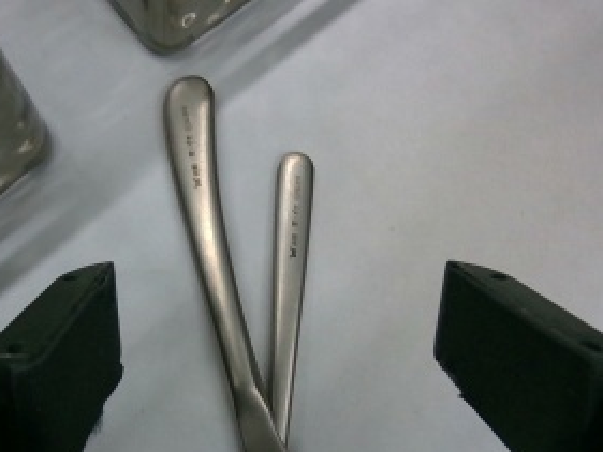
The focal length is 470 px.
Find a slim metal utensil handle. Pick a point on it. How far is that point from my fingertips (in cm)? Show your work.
Where the fingertips would meet: at (284, 283), depth ≈ 11.2 cm
Slim metal utensil handle: at (295, 170), depth ≈ 16.4 cm
Forward = object depth - fingertip depth = 16.4 - 11.2 = 5.2 cm
Right of the fingertips ≈ 0.9 cm
Down from the fingertips ≈ -3.7 cm
Straight-line distance = sqrt(forward^2 + right^2 + down^2) = sqrt(5.2^2 + 0.9^2 + (-3.7)^2) = 6.4 cm
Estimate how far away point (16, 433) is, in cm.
6.5
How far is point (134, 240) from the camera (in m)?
0.155
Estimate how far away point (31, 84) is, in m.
0.155
